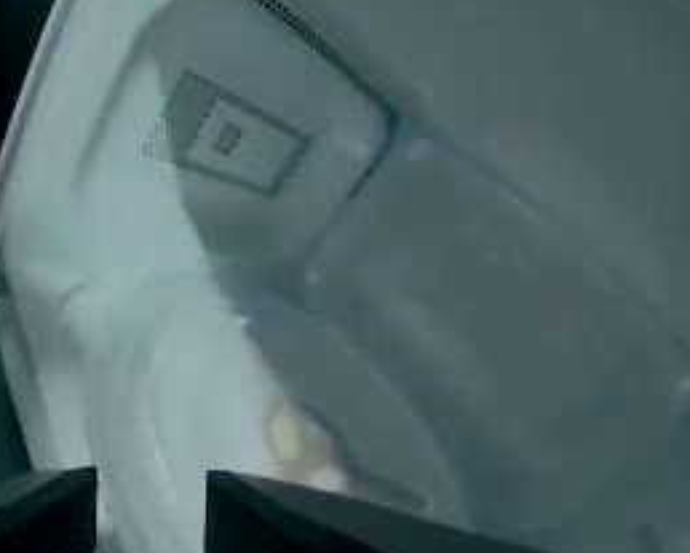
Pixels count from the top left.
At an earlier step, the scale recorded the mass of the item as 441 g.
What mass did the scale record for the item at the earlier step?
The scale recorded a mass of 441 g.
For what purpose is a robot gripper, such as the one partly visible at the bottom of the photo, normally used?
Grasping and holding objects
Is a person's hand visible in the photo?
No, no person's hand is visible in the photo.
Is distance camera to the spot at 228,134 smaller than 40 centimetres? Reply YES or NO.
YES
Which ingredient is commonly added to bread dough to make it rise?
Yeast
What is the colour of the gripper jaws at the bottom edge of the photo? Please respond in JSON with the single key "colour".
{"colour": "black"}
